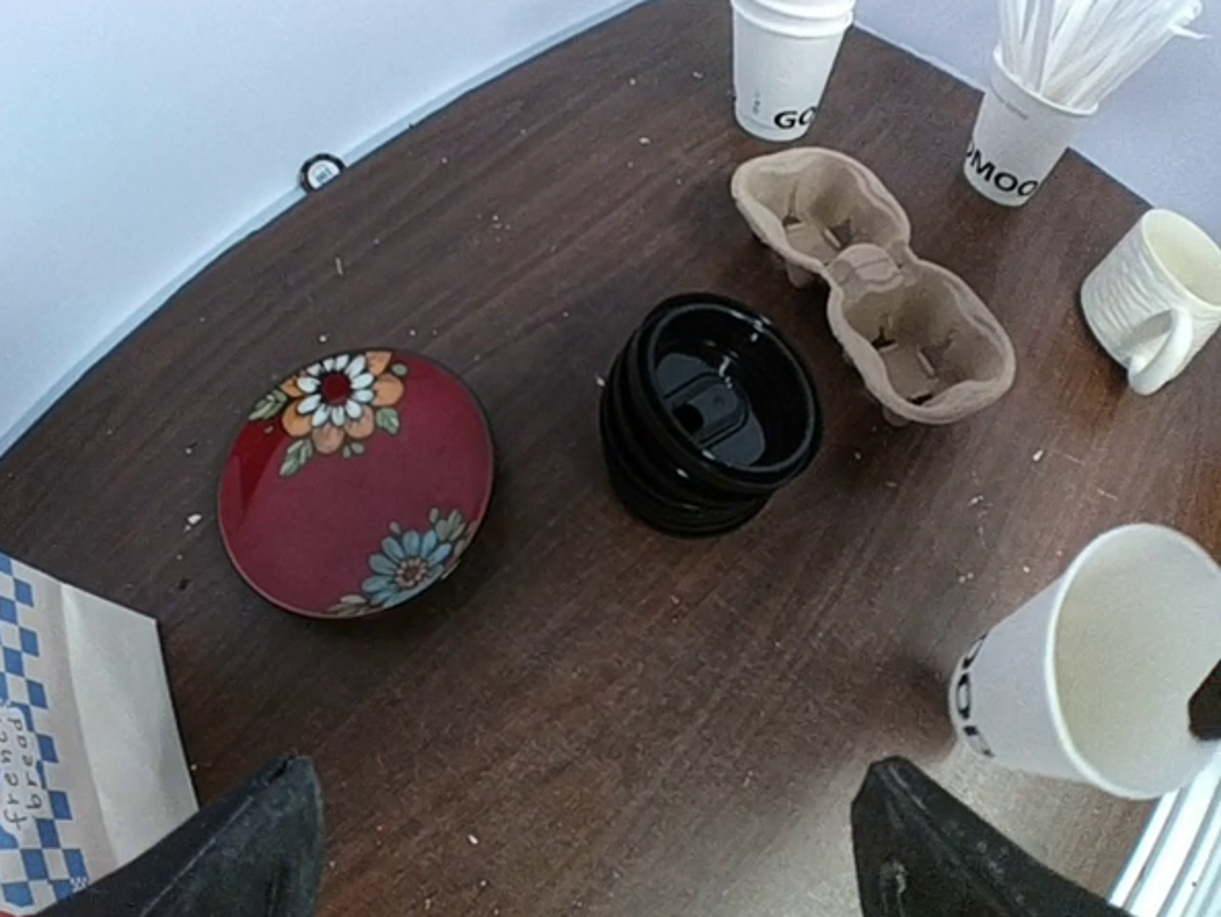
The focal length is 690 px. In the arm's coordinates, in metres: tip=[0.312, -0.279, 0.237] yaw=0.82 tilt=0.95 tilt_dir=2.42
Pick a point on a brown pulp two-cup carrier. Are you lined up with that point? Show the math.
Brown pulp two-cup carrier: at (872, 284)
Going straight down, the gripper lands at: (604, 807)
Gap right in the picture ≈ 0.159 m
Gap up in the picture ≈ 0.268 m
Picture right, in the arm's axes = (cos(yaw), sin(yaw)) = (cos(0.82), sin(0.82)) = (0.682, 0.731)
Picture up, in the arm's axes = (-sin(yaw), cos(yaw)) = (-0.731, 0.682)
Move = gap right · picture right + gap up · picture up = 0.159 · (0.682, 0.731) + 0.268 · (-0.731, 0.682) = (-0.087, 0.299) m
Goal = tip + move = (0.312, -0.279) + (-0.087, 0.299) = (0.225, 0.020) m
Distance to move = √((-0.087)² + 0.299²) = 0.311 m
Lined up (within 0.02 m)? 0.311 ≥ 0.02, so no
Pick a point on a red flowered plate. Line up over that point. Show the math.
Red flowered plate: at (358, 478)
Going straight down, the gripper lands at: (604, 807)
Gap right in the picture ≈ -0.132 m
Gap up in the picture ≈ 0.162 m
Picture right, in the arm's axes = (cos(yaw), sin(yaw)) = (cos(0.82), sin(0.82)) = (0.682, 0.731)
Picture up, in the arm's axes = (-sin(yaw), cos(yaw)) = (-0.731, 0.682)
Move = gap right · picture right + gap up · picture up = -0.132 · (0.682, 0.731) + 0.162 · (-0.731, 0.682) = (-0.208, 0.014) m
Goal = tip + move = (0.312, -0.279) + (-0.208, 0.014) = (0.104, -0.265) m
Distance to move = √((-0.208)² + 0.014²) = 0.208 m
Lined up to begin with (within 0.02 m)? 0.208 ≥ 0.02, so no
